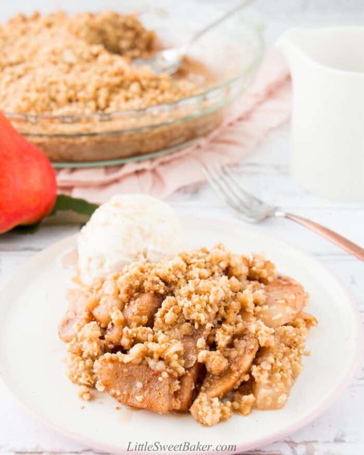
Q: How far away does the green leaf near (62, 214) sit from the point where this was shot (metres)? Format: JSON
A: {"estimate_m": 0.676}
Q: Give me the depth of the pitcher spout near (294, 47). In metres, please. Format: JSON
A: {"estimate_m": 0.682}
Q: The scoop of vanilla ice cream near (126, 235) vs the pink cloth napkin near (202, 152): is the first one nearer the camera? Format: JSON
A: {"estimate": true}
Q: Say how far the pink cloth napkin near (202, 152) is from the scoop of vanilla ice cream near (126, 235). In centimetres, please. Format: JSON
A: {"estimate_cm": 19.3}
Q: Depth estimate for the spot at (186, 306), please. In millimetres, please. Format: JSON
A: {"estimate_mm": 527}
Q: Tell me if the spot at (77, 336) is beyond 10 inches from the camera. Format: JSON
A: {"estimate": true}
